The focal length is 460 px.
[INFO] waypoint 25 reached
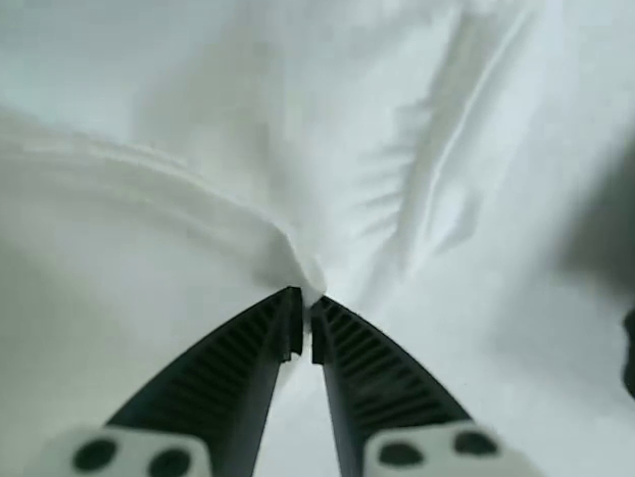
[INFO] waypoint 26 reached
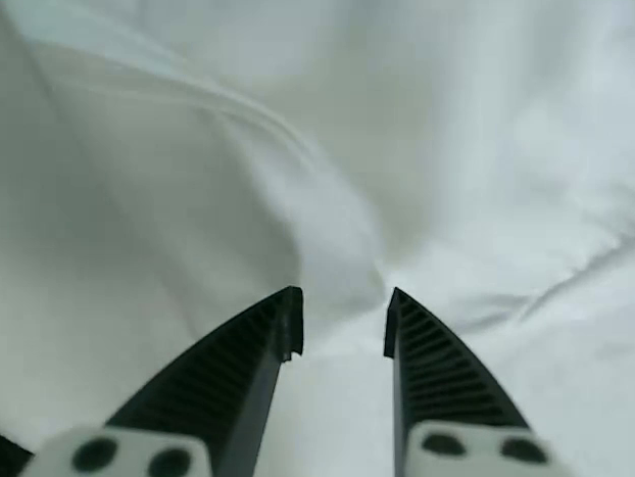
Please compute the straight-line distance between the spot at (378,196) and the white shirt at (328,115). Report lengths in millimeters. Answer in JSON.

{"value_mm": 25}

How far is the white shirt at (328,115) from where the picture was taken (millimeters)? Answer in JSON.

{"value_mm": 111}

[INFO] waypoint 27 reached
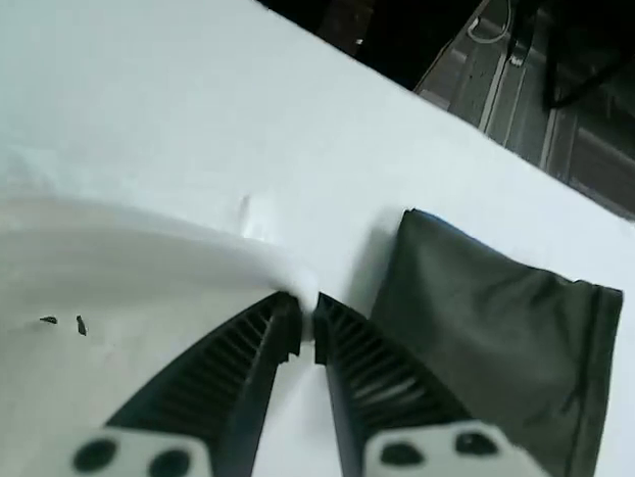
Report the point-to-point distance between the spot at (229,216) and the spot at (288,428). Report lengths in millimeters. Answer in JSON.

{"value_mm": 151}

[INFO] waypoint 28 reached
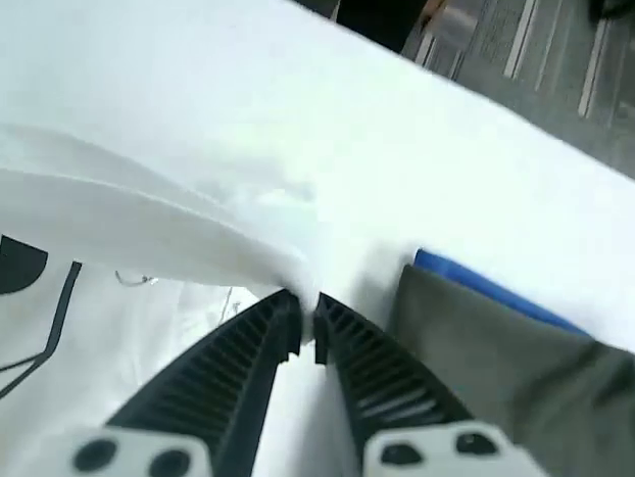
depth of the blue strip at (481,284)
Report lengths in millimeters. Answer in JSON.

{"value_mm": 243}

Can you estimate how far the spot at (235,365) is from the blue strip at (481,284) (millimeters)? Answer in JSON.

{"value_mm": 177}

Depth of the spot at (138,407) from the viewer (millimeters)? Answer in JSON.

{"value_mm": 87}

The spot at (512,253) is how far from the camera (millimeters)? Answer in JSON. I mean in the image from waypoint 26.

{"value_mm": 127}

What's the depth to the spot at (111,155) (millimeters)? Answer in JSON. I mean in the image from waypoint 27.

{"value_mm": 331}

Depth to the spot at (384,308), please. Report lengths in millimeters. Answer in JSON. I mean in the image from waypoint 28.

{"value_mm": 252}

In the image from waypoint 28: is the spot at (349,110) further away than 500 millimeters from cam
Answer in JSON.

{"value": false}

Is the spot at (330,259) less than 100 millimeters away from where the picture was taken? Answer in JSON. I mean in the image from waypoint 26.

{"value": false}

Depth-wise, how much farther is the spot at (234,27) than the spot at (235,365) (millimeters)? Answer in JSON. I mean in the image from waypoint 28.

{"value_mm": 171}

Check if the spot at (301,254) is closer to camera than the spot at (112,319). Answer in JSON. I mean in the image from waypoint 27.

{"value": false}

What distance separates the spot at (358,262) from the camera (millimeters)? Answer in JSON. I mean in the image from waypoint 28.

{"value_mm": 255}

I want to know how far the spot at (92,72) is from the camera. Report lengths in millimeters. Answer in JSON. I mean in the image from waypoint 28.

{"value_mm": 249}

